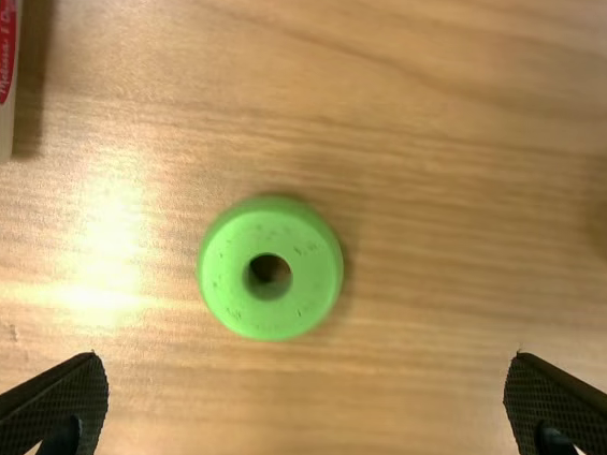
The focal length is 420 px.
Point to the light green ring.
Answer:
(225, 270)

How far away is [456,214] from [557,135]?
48 mm

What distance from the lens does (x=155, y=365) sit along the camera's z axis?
17.4 centimetres

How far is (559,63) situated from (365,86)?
0.237 ft

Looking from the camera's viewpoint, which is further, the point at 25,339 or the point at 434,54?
the point at 25,339

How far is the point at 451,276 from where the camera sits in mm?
167

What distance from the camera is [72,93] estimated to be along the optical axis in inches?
6.03

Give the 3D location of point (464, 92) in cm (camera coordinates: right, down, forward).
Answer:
(6.0, -5.0, 15.4)

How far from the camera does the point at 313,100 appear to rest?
154 millimetres

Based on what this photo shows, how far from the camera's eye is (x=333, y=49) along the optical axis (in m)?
0.15

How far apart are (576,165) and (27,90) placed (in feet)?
0.69

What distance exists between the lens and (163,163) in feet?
0.52

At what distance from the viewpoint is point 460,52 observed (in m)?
0.15

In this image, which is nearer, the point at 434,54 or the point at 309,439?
the point at 434,54

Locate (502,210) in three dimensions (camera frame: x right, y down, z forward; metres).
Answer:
(0.078, -0.007, 0.163)

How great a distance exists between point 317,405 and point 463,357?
2.55 inches

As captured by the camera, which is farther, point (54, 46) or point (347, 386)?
point (347, 386)

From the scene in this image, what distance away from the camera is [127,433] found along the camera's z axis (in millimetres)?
180
